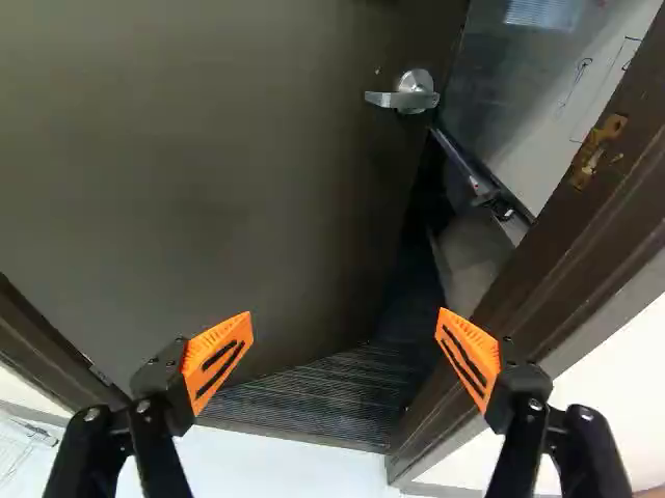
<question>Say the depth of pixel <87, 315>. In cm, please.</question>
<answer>~57.2 cm</answer>
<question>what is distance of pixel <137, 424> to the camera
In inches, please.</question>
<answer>~3.8 in</answer>
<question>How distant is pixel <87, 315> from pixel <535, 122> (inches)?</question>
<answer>~53.6 in</answer>
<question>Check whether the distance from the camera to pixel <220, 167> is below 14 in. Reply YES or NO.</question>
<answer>NO</answer>
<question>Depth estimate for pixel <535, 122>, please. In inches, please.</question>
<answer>~30.6 in</answer>
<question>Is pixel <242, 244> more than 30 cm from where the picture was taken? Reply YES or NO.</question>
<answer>YES</answer>
